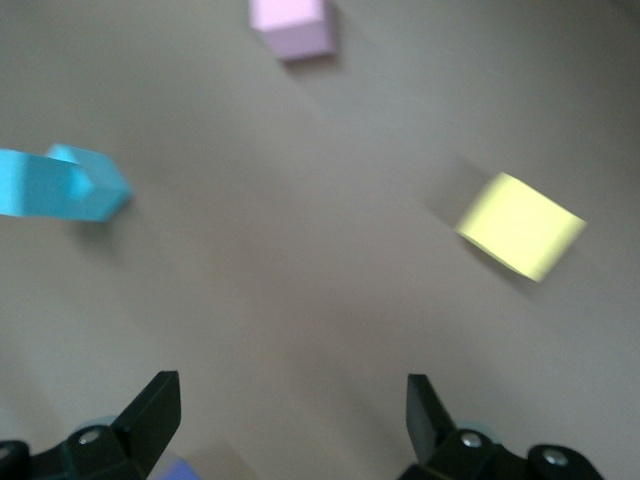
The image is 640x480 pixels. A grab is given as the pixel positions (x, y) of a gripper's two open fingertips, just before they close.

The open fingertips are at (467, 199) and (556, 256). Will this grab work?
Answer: Yes

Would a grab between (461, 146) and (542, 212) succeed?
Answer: No

